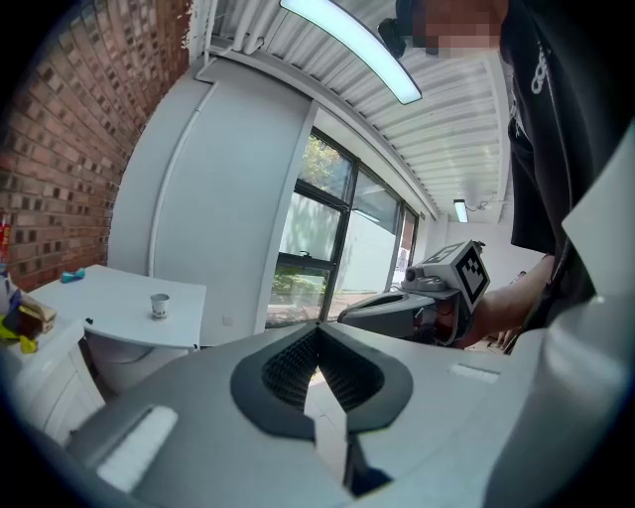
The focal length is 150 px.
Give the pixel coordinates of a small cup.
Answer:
[160,305]

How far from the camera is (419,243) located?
3.357m

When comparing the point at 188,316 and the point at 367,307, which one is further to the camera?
the point at 188,316

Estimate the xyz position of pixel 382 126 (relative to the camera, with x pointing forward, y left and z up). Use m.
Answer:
(1.593, -0.883, 1.705)

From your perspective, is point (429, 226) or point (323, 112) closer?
point (323, 112)

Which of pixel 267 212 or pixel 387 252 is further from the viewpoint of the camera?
pixel 387 252

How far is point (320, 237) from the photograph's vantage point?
1919 mm

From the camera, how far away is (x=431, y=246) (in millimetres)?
3403

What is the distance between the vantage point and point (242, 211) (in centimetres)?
109.4

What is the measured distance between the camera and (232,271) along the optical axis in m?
1.102

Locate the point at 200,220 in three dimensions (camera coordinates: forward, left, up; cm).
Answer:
(93.4, 86.2, 22.8)

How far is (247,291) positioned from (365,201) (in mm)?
2135

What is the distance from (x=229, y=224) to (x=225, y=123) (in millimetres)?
869

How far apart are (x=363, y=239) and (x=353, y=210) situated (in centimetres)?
50.9

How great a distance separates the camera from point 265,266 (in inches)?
48.20

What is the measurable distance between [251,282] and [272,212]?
61.7 centimetres

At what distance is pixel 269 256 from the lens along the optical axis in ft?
4.044

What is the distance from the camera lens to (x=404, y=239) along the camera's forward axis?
10.353 feet
